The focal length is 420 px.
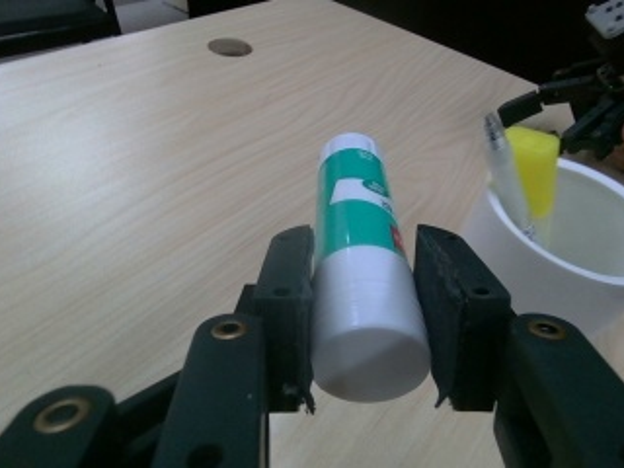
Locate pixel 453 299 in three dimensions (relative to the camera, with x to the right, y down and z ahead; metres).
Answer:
(0.025, 0.012, 0.075)

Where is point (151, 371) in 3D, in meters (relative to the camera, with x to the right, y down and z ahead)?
(-0.080, 0.068, 0.212)

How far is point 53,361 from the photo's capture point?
209 mm

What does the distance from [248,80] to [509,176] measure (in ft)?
1.053

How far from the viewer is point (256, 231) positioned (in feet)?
0.945

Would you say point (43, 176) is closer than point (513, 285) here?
No

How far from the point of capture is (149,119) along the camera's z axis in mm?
361

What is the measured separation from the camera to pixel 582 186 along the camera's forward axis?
0.218 meters

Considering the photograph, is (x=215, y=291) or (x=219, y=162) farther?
(x=219, y=162)

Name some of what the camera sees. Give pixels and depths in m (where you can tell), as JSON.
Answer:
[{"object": "thin clear pen", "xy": [507, 170]}, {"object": "green-and-white glue stick", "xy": [359, 264], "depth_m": 0.093}, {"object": "desk", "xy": [106, 176], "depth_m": 0.306}]

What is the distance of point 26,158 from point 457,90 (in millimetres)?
429

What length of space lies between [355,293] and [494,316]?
27 mm

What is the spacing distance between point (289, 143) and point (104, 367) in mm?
227

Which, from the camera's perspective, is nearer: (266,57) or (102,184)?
(102,184)

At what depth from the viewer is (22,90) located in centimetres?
36.6

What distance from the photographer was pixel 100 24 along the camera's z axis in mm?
1081

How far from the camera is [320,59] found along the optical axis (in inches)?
19.38

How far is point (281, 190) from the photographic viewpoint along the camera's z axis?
1.051 feet
